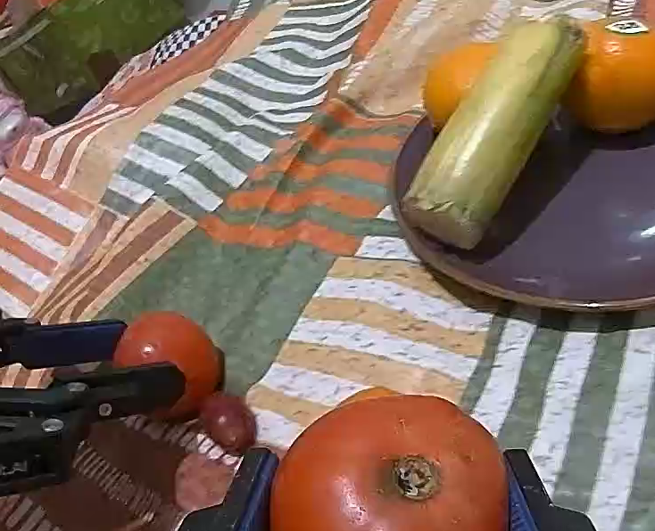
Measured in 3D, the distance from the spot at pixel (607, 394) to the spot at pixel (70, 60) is 59.6 inches.
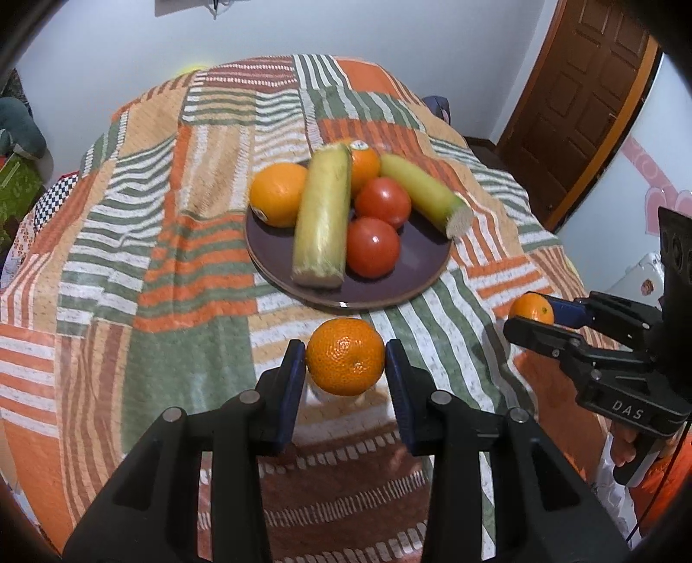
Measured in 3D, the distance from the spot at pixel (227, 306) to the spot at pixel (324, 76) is 19.1 inches.
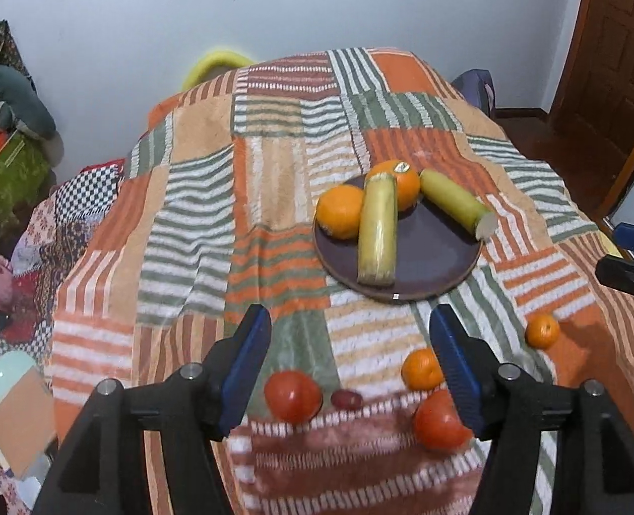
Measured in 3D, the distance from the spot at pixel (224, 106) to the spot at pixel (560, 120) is 86.1 inches.
